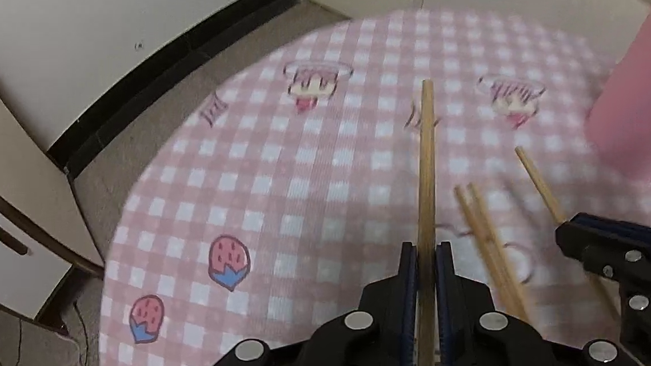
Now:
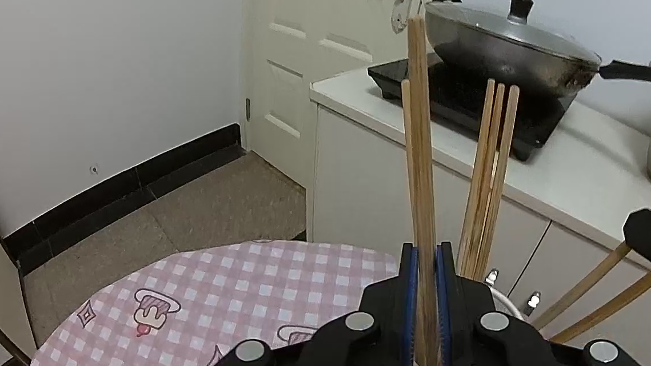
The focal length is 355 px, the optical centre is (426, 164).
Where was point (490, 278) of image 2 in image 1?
[616, 75]
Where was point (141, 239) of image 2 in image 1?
[199, 101]
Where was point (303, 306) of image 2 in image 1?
[496, 61]
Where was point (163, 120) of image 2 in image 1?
out of view
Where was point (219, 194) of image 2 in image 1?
[278, 43]
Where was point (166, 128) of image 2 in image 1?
out of view
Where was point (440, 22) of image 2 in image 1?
out of view
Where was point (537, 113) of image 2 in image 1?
out of view
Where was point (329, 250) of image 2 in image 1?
[499, 17]
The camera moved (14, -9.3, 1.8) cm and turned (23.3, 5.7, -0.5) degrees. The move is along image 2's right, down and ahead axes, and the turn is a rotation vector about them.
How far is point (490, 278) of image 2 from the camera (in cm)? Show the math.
Match in image 1: (616, 75)
Lens distortion: too large to triangulate
Estimated depth ~ 47.4 cm
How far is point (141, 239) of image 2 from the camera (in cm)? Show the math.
Match in image 1: (199, 101)
Lens distortion: too large to triangulate
Estimated depth ~ 100.6 cm
